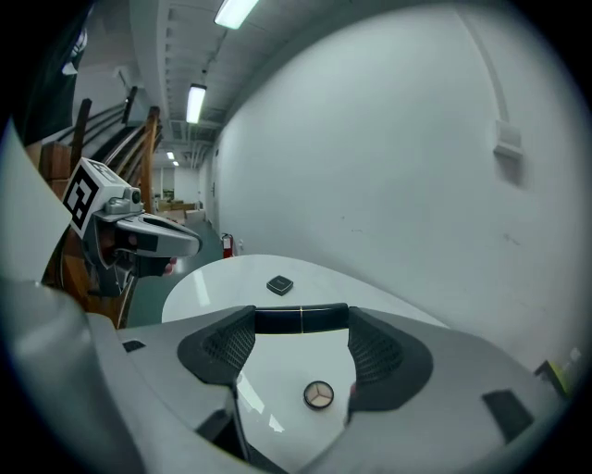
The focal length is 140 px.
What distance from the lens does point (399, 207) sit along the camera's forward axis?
0.41 m

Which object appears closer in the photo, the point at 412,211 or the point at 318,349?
the point at 318,349

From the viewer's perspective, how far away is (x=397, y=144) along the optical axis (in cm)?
37.6

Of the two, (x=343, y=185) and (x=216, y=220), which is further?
(x=216, y=220)

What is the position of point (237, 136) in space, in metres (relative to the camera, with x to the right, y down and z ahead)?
(-0.842, -1.364, 1.520)

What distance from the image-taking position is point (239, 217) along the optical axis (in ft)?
5.20

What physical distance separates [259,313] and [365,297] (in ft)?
1.44

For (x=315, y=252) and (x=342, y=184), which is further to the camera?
(x=315, y=252)

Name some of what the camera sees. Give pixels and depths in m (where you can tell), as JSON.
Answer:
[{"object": "small round disc", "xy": [319, 395]}, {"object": "small dark square compact", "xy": [279, 285], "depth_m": 0.425}, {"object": "slim black case", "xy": [302, 318], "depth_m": 0.099}]

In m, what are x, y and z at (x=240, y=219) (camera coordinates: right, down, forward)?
(-0.716, -0.232, 1.568)

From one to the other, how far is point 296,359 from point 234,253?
1896mm

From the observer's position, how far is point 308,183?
28.00 inches

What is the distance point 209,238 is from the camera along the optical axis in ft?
9.07

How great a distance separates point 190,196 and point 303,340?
5.10m

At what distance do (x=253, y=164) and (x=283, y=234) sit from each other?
78.3 cm

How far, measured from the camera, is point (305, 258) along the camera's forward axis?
0.79m

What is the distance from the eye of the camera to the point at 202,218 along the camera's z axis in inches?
154.27

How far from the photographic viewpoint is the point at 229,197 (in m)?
1.82
